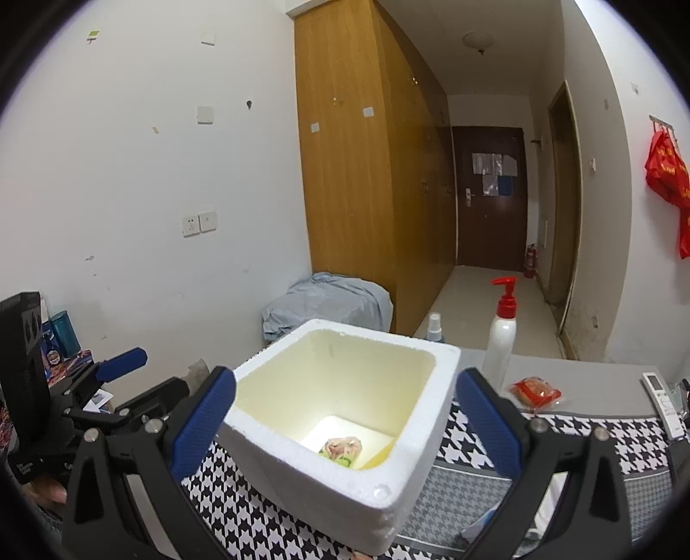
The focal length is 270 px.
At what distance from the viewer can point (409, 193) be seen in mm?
1537

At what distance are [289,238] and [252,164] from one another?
1.639ft

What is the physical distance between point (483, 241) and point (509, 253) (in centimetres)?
42.6

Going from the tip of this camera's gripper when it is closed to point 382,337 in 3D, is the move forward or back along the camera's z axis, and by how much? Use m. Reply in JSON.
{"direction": "forward", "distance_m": 0.139}

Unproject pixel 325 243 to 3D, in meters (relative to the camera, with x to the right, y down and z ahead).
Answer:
(-0.124, -0.312, 1.624)

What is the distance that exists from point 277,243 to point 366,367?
4.230ft

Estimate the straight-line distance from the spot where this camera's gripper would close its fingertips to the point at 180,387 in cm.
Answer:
10.5

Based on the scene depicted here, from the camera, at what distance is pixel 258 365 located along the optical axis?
234 millimetres

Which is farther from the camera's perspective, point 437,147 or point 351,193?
point 437,147

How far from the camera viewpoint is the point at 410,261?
169.4 centimetres

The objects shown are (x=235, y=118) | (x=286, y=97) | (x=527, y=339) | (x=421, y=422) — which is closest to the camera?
(x=421, y=422)

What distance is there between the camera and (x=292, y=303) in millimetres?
1407

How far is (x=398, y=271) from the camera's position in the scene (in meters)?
1.50

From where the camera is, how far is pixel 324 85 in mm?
1222

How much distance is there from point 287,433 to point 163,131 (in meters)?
1.19

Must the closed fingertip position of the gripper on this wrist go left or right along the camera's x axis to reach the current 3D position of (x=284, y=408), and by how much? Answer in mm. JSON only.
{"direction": "left", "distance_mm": 68}

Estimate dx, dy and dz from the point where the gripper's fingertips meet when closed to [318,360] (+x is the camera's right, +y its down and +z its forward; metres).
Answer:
(-0.034, 0.043, 0.176)

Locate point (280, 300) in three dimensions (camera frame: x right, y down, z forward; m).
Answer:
(-0.367, 0.038, 1.461)

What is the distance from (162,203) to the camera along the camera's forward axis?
2.767ft

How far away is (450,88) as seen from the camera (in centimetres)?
252.0

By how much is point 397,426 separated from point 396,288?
126.8cm

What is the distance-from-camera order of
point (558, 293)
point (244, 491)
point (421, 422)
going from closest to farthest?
1. point (421, 422)
2. point (244, 491)
3. point (558, 293)

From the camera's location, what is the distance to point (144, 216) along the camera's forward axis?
30.80 inches

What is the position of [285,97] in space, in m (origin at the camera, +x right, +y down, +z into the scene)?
(-0.369, -1.206, 1.264)

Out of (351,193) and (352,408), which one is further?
(351,193)

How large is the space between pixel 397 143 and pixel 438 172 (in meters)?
1.17

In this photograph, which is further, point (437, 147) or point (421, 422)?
point (437, 147)
